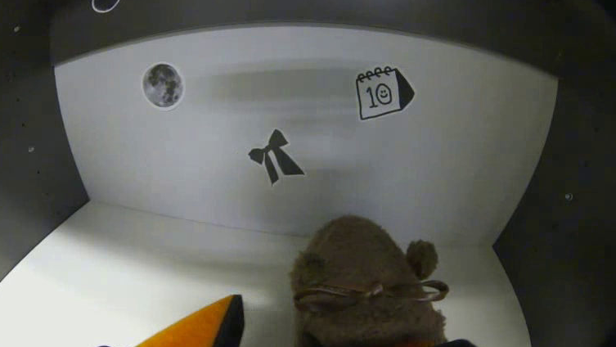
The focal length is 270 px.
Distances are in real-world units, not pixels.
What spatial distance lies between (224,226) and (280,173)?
0.094 metres

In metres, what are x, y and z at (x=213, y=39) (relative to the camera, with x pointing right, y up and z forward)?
(-0.067, 0.115, 0.161)

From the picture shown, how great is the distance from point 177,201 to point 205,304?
0.127m

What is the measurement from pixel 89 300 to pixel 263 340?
0.498 feet

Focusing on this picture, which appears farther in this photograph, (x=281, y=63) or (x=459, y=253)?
(x=459, y=253)

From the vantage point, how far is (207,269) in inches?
7.69

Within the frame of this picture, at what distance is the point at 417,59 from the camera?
0.518 ft

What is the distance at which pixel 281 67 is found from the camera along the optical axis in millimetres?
171

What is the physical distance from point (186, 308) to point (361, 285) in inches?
5.37

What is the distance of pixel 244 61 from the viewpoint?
170 millimetres

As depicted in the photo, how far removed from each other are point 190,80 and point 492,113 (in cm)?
24.6

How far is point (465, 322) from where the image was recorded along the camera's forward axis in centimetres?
15.0

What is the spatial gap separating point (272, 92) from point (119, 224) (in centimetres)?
23.1

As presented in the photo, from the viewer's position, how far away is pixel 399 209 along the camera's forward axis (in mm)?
220

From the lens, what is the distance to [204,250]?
0.216 m

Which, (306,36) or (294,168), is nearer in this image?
(306,36)

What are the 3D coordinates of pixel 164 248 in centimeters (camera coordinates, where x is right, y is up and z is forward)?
(-13.5, -8.1, 20.9)

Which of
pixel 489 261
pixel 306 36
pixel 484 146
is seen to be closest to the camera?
pixel 306 36

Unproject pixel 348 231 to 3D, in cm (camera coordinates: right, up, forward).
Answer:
(2.7, -4.3, 16.5)

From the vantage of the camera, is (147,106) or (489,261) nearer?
(147,106)

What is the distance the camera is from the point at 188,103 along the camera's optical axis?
188mm

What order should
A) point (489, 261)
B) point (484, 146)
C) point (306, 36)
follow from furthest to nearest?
point (489, 261) → point (484, 146) → point (306, 36)

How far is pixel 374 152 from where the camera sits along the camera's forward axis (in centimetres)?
19.7
